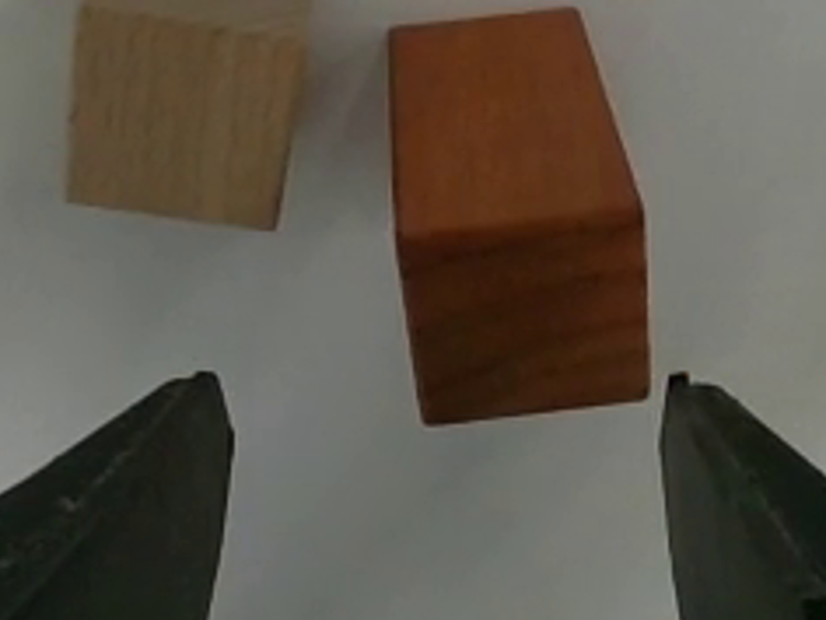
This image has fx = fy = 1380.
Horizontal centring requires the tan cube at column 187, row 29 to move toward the right.
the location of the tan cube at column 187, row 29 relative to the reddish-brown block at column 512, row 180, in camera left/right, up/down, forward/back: 4.1 centimeters to the left, 2.0 centimeters up and 0.9 centimeters forward
